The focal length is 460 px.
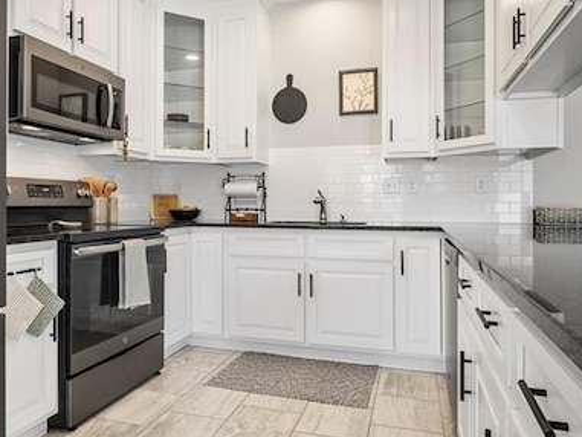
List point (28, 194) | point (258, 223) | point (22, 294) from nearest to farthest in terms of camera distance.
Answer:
1. point (22, 294)
2. point (28, 194)
3. point (258, 223)

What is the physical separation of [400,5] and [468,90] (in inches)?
30.5

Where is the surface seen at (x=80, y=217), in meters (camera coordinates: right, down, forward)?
(-1.27, -0.01, 2.73)

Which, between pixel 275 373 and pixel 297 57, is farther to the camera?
pixel 297 57

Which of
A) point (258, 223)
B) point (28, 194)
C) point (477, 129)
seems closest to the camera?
point (28, 194)

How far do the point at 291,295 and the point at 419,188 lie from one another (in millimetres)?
1228

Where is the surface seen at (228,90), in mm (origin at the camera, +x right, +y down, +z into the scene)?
(-476, -968, 3420)

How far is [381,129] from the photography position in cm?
343

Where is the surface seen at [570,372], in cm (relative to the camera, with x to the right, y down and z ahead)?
(36, 20, 61)

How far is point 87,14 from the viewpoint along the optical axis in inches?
101

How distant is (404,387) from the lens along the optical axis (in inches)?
103

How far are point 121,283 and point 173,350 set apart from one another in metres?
0.96

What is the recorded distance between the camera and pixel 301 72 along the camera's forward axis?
12.0ft

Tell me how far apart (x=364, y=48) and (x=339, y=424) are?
2.66 metres

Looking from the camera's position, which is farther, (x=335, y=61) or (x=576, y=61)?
(x=335, y=61)

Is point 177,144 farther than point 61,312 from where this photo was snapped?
Yes

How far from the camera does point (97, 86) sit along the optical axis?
2.57 m

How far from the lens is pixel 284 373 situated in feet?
9.18

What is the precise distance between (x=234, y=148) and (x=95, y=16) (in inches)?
49.5

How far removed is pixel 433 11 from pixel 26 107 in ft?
8.23

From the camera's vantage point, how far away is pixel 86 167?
295 cm

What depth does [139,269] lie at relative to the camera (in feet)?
7.92

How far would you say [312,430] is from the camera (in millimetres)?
2103
